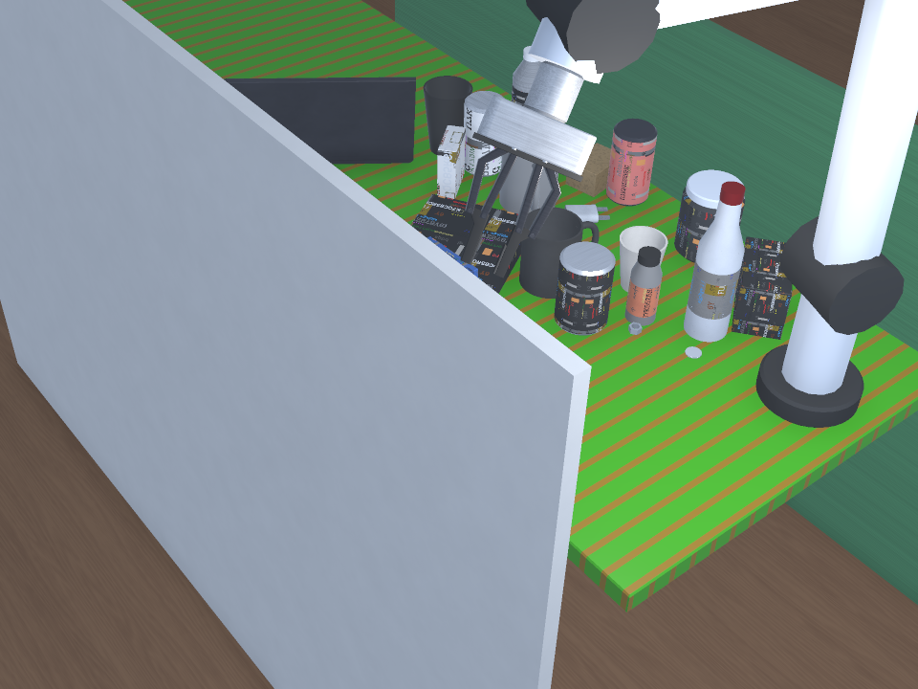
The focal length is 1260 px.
The actual distance between the mug near (x=548, y=253) and the can near (x=631, y=162) is close to 0.27 metres.
From the look of it, the can near (x=631, y=162) is 1.90 metres from the camera.
Along the camera's viewing axis, the mug near (x=548, y=253) is 1.72 metres out.
The surface at (x=781, y=238) and the box near (x=761, y=290) differ in depth, and the closer of them is the box near (x=761, y=290).
The camera sees the surface at (x=843, y=243) at a depth of 1.43 metres.
